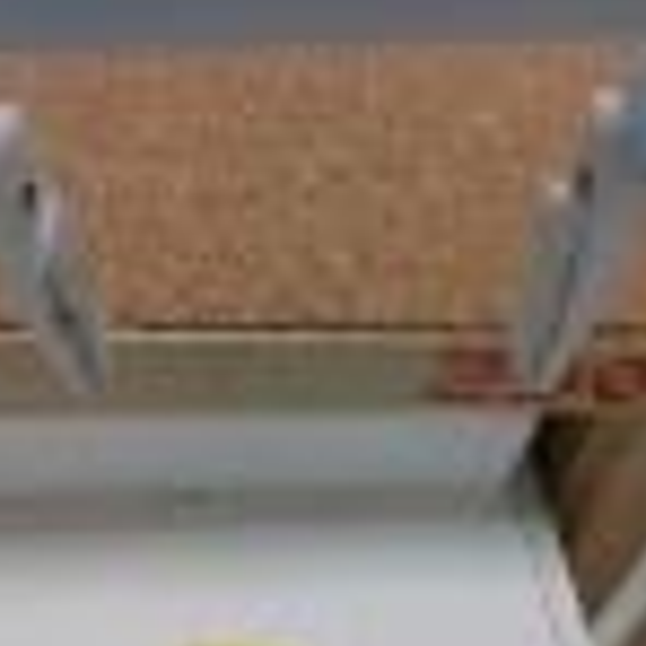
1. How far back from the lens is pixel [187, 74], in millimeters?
361
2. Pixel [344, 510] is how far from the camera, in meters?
0.359
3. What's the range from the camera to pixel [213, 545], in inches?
13.4
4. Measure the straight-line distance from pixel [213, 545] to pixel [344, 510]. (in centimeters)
5.3
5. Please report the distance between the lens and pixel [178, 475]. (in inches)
13.7
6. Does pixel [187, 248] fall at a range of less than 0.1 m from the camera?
nope
